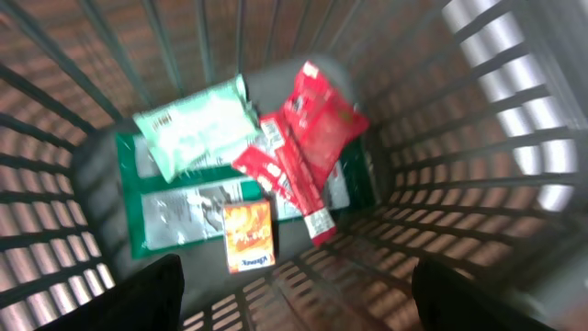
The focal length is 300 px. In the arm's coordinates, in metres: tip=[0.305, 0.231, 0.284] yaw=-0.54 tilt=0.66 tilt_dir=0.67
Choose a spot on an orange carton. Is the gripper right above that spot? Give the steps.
Orange carton: at (248, 217)
Where the gripper would land: (236, 229)
Error right in the image ~ 0.012 m
Error up in the image ~ 0.012 m
Image right, in the arm's axes = (cos(yaw), sin(yaw)) = (cos(-0.54), sin(-0.54)) = (0.858, -0.514)
Image up, in the arm's axes = (-sin(yaw), cos(yaw)) = (0.514, 0.858)
Move = error right * image right + error up * image up = 0.012 * (0.858, -0.514) + 0.012 * (0.514, 0.858) = (0.016, 0.004) m
Goal = tip + move = (0.305, 0.231) + (0.016, 0.004) = (0.321, 0.235) m
Length of the move = sqrt(0.016**2 + 0.004**2) = 0.016 m
Lined up (within 0.02 m)? 0.016 < 0.02, so yes
